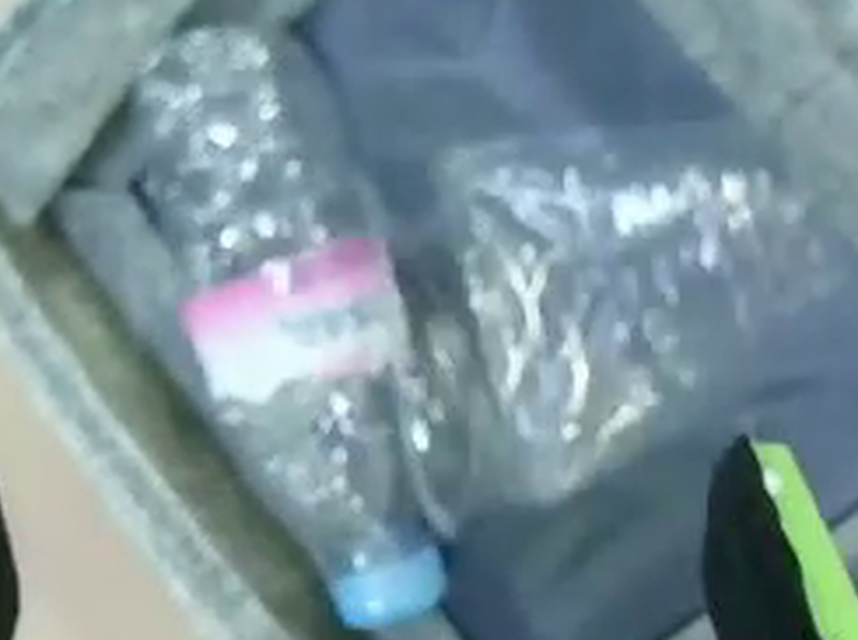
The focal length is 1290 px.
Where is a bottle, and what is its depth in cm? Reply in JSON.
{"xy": [295, 316], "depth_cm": 33.2}
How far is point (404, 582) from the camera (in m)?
0.341
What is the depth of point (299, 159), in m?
0.347
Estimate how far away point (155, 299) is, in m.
0.399
